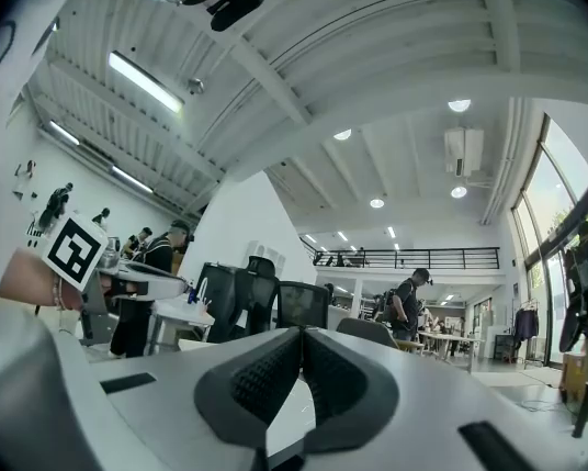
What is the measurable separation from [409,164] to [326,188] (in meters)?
3.386

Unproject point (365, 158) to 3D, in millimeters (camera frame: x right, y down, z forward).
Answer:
(2441, -2679, 5137)

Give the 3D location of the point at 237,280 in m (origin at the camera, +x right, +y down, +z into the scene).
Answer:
(-0.557, 0.436, 1.551)

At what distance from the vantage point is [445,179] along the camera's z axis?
4266 millimetres

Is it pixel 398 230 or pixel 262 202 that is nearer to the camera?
pixel 262 202

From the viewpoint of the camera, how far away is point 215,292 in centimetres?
180.5

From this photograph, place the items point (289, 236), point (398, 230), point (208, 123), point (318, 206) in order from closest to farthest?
1. point (208, 123)
2. point (289, 236)
3. point (398, 230)
4. point (318, 206)

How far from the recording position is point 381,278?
5445mm

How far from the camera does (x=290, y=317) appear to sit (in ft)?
4.090

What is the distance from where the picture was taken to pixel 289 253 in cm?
424.2

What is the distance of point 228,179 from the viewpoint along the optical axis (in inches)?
95.62

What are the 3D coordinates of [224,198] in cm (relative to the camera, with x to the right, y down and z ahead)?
(-107.1, -57.6, 243.5)

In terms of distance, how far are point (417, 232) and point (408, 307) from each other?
16.422 ft

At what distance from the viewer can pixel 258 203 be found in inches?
134.21

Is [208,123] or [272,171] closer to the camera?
[208,123]

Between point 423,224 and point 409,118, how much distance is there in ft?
12.303

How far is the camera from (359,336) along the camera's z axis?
84.1cm

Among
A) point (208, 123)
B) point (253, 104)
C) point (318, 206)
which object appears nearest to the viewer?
point (253, 104)

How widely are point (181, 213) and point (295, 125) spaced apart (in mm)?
4368

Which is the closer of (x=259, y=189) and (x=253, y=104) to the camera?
(x=253, y=104)

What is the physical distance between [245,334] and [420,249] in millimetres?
6135

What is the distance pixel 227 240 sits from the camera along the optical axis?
8.308 feet

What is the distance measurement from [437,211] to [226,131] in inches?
270.42
